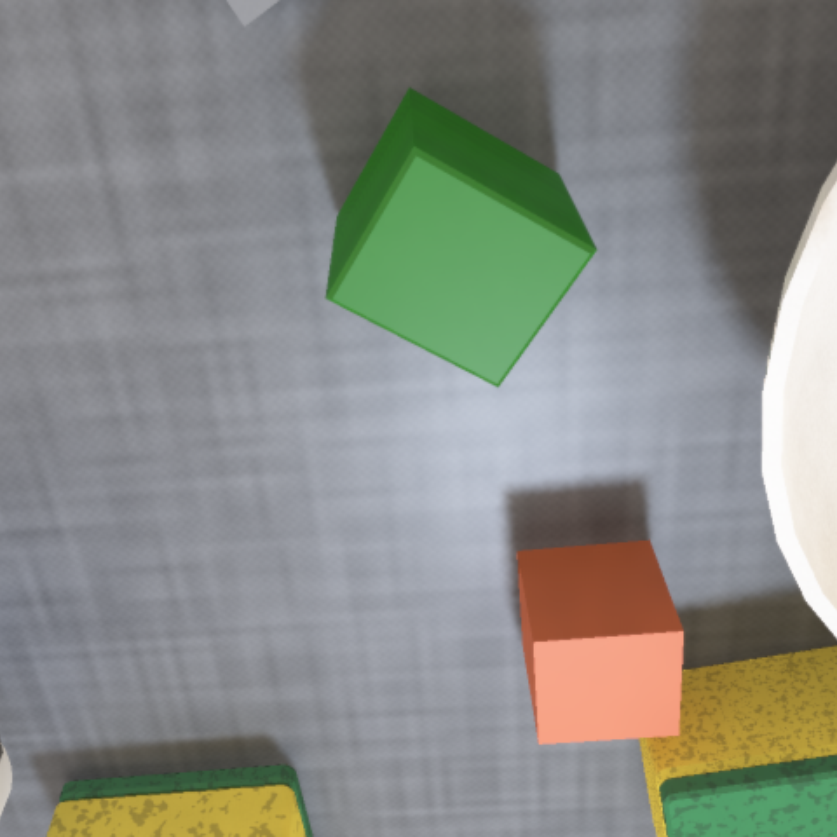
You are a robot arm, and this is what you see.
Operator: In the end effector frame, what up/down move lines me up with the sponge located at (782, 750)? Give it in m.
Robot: down by 0.091
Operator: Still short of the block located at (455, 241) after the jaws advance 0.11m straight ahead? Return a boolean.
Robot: False
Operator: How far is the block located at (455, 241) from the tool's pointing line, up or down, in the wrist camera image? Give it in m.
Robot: up by 0.033
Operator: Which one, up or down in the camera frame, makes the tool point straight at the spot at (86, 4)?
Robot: up
